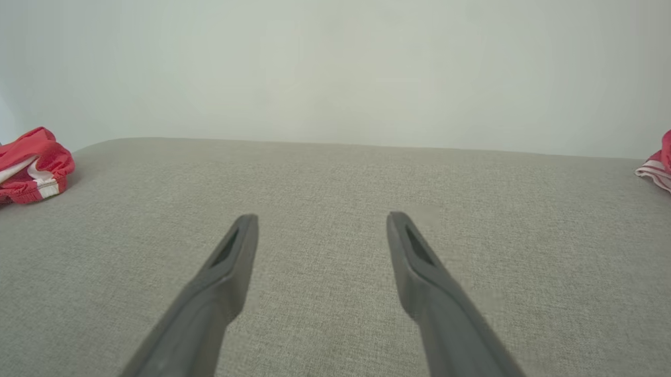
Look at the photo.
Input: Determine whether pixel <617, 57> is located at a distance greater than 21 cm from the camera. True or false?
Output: true
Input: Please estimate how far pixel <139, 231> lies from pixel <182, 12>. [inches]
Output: 19.4 in
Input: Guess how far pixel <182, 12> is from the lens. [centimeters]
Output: 61.3 cm
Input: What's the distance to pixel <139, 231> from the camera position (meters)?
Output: 0.304 m
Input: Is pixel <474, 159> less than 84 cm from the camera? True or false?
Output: true
